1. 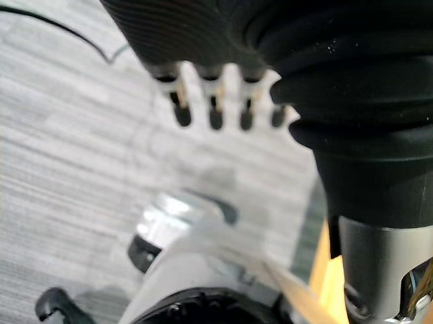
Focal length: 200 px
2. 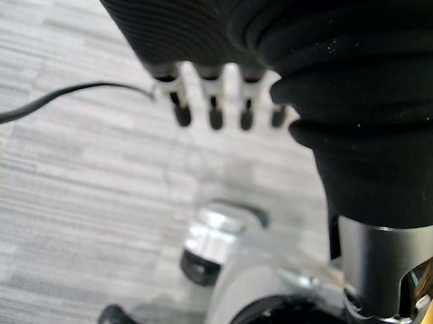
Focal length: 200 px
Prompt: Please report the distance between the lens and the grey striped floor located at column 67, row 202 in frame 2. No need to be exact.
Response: The camera depth at the grey striped floor located at column 67, row 202 in frame 2 is 0.54 m.

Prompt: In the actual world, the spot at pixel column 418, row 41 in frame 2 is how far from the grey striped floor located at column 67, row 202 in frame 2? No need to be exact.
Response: The distance from the spot at pixel column 418, row 41 in frame 2 to the grey striped floor located at column 67, row 202 in frame 2 is 0.68 m.

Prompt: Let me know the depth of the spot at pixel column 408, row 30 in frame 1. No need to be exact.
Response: The estimated depth of the spot at pixel column 408, row 30 in frame 1 from the camera is 0.04 m.

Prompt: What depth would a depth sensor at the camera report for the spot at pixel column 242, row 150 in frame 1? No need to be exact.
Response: The depth of the spot at pixel column 242, row 150 in frame 1 is 0.63 m.

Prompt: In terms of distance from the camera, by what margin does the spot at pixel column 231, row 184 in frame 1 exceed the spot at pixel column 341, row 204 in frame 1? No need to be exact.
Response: The additional distance from the camera to the spot at pixel column 231, row 184 in frame 1, beyond the spot at pixel column 341, row 204 in frame 1, is 0.54 m.

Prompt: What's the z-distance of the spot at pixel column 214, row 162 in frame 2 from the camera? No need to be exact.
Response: The spot at pixel column 214, row 162 in frame 2 is at a depth of 0.61 m.

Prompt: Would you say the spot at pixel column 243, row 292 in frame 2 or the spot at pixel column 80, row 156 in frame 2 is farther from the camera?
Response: Of the spot at pixel column 243, row 292 in frame 2 and the spot at pixel column 80, row 156 in frame 2, the one with the larger depth is the spot at pixel column 80, row 156 in frame 2.

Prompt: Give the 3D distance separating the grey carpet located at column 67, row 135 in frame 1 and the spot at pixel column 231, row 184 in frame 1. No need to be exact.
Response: The straight-line distance between the grey carpet located at column 67, row 135 in frame 1 and the spot at pixel column 231, row 184 in frame 1 is 0.44 m.

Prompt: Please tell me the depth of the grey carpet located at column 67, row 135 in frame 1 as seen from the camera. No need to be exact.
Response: Seen from the camera, the grey carpet located at column 67, row 135 in frame 1 lies at a depth of 0.52 m.

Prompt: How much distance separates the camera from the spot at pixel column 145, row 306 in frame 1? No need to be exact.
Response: In camera coordinates, the spot at pixel column 145, row 306 in frame 1 has a depth of 0.15 m.

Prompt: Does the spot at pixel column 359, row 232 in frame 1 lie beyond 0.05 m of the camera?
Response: yes

